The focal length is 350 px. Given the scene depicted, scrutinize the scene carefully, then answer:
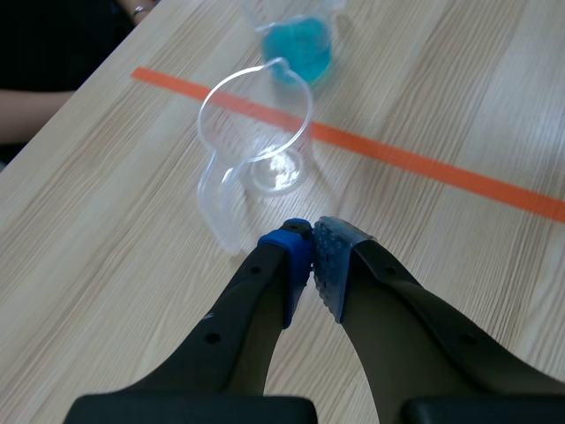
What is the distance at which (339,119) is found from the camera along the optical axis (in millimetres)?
362

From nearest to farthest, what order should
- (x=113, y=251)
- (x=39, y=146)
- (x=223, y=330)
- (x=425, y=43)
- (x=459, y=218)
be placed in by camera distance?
(x=223, y=330) → (x=459, y=218) → (x=113, y=251) → (x=425, y=43) → (x=39, y=146)

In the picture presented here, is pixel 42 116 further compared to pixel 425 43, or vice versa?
pixel 42 116

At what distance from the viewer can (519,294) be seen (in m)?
0.259

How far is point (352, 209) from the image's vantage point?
0.315 m

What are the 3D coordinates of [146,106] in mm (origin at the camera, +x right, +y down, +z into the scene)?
(-171, -139, 427)

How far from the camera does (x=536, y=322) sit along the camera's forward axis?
0.250m

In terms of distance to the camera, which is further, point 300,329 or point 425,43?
point 425,43

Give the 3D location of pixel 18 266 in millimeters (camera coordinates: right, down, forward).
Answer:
(-278, 49, 358)

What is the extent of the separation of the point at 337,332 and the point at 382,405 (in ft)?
0.646

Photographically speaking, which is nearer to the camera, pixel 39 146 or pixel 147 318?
pixel 147 318

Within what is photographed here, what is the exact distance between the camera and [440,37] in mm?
384

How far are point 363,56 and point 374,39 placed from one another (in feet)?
0.102

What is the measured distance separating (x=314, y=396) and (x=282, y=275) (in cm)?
20.3

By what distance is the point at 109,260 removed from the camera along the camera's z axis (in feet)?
1.118

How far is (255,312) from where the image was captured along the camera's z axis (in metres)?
0.070

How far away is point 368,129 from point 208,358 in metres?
0.328

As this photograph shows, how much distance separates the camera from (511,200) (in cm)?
29.1

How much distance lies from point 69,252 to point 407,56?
1.369 feet

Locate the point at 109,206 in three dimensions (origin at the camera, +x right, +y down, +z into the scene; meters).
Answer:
(-0.189, -0.014, 0.370)

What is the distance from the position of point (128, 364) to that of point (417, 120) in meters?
0.348

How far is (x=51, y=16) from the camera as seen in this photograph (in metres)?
0.565

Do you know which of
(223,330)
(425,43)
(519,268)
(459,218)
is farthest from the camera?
(425,43)
